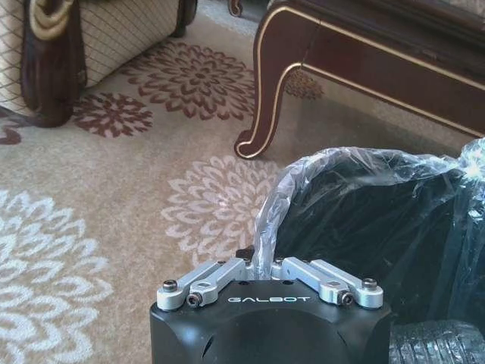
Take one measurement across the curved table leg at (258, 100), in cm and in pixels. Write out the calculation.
Physical size ≈ 38.3 cm
Edge pixels: (236, 153), (293, 17)
Size in the image = √((293 - 236)² + (153 - 17)²) = 147 px
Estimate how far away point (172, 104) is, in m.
0.969
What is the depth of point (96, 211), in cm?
62.4
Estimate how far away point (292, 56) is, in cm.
66.5
